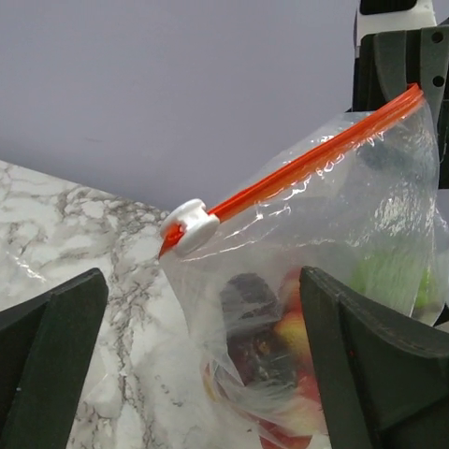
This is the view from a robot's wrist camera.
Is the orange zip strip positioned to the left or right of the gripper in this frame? Right
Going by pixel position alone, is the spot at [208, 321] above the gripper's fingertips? No
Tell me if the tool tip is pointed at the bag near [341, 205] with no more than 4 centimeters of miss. No
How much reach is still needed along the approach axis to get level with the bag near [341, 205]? 4.8 centimeters
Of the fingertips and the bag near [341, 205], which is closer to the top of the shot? The bag near [341, 205]
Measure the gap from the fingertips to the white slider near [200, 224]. 2.3 centimeters
